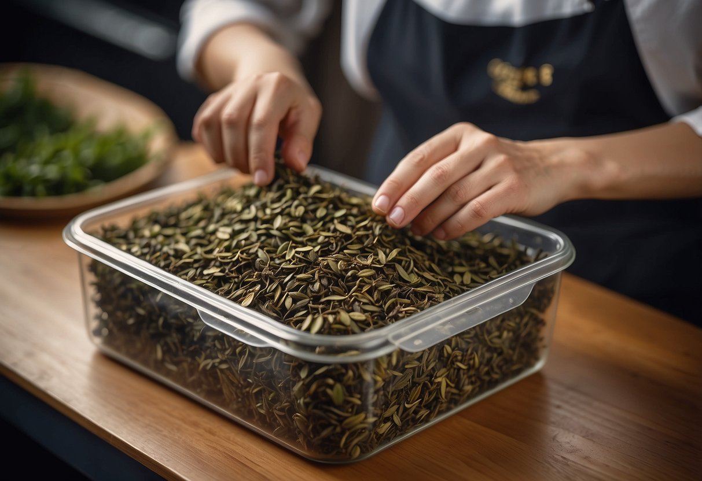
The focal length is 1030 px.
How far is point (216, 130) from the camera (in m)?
0.88
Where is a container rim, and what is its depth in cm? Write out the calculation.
Pixel: (287, 333)
Opposite edges: (66, 243), (564, 267)
Apparent size = √((564 − 66)² + (267 − 243)²) = 499 px
Physical size ≈ 33.8 cm
Distance from the camera = focal length × physical size ÷ apparent size = 1030 × 33.8 ÷ 499 = 69.8 cm
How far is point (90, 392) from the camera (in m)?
0.76
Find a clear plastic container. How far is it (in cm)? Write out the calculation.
Pixel: (305, 364)
Opposite edges: (88, 318), (544, 361)
Apparent size = √((544 − 88)² + (361 − 318)²) = 458 px
Physical size ≈ 31.5 cm
Distance from the camera = focal length × physical size ÷ apparent size = 1030 × 31.5 ÷ 458 = 70.8 cm
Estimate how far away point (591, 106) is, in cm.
92.5
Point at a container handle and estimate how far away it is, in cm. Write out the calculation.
Pixel: (458, 322)
Opposite edges: (396, 346), (533, 287)
Apparent size = √((533 − 396)² + (346 − 287)²) = 149 px
Physical size ≈ 9.9 cm
Distance from the camera = focal length × physical size ÷ apparent size = 1030 × 9.9 ÷ 149 = 68.4 cm
